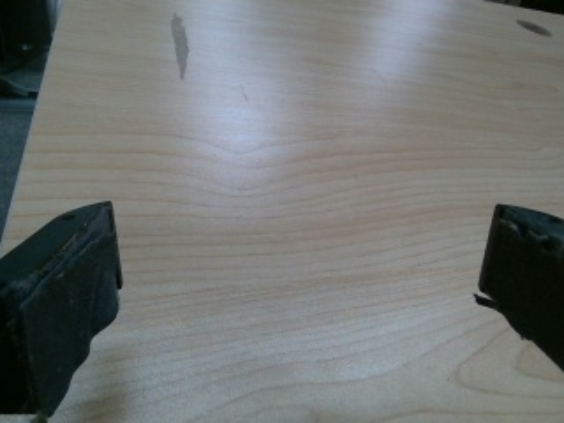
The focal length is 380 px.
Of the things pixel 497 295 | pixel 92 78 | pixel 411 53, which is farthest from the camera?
pixel 411 53

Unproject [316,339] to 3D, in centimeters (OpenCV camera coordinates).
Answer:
(1.1, 4.1, 12.4)

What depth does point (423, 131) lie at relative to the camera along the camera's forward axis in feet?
0.80

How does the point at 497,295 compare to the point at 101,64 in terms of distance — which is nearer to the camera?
the point at 497,295

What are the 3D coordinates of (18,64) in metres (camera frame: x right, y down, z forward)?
(-0.762, -0.426, 1.049)

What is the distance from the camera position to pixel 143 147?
6.38 inches

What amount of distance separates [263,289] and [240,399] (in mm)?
36

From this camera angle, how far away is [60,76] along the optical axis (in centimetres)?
18.2

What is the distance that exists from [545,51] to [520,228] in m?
0.50

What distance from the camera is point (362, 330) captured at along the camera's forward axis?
0.430 feet

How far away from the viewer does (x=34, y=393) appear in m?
0.06

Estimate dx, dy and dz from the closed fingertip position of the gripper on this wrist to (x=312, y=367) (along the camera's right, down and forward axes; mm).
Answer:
(6, 41, 5)

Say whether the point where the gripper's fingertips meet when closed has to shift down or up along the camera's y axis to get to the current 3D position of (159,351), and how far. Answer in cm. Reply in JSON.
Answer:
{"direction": "down", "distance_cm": 3.4}

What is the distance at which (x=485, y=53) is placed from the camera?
0.40 m

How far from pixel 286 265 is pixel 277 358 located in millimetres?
35

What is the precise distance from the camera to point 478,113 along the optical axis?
285mm

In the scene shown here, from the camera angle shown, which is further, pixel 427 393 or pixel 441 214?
pixel 441 214

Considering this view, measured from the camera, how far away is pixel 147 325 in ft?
0.37

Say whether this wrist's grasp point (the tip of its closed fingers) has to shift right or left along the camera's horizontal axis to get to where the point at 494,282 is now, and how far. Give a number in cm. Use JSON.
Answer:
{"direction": "right", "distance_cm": 4.4}

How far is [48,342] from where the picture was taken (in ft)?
0.20

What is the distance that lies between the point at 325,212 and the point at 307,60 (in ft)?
0.49

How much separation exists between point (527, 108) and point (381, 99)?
14.6 cm

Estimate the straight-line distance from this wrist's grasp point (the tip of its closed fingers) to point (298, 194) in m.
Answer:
0.06

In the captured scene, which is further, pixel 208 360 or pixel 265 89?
pixel 265 89

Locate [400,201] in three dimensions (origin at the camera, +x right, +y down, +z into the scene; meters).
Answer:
(0.056, -0.005, 0.185)

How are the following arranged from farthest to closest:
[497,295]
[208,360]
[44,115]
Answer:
[44,115]
[208,360]
[497,295]

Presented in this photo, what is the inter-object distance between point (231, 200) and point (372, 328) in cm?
7.2
